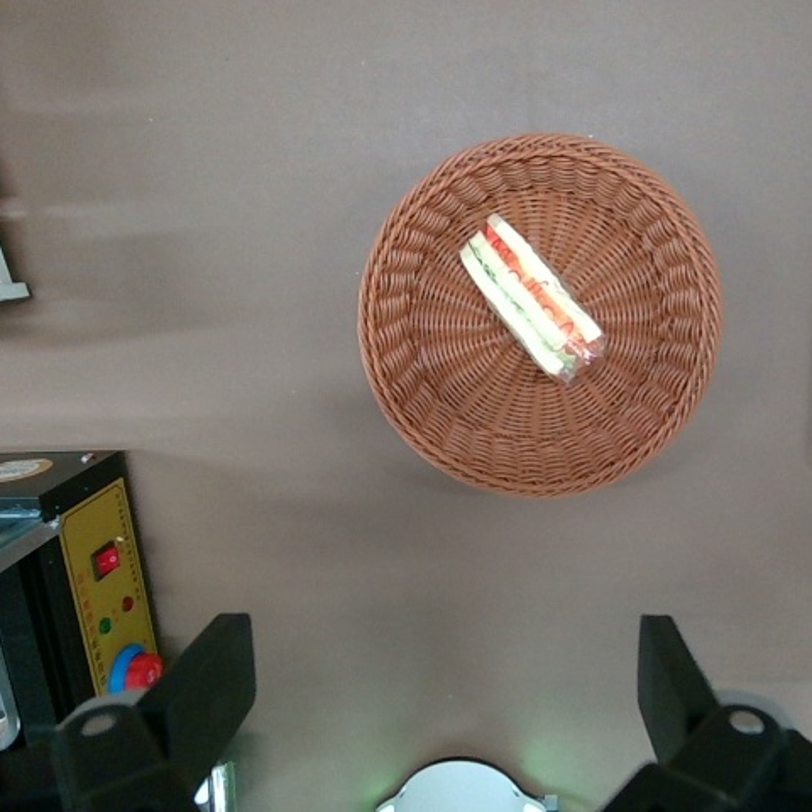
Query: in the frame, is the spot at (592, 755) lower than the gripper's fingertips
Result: Yes.
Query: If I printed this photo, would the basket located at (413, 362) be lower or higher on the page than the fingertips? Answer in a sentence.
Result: The basket located at (413, 362) is higher in the photo.
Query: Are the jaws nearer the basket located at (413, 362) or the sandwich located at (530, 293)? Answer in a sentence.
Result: It's the sandwich.
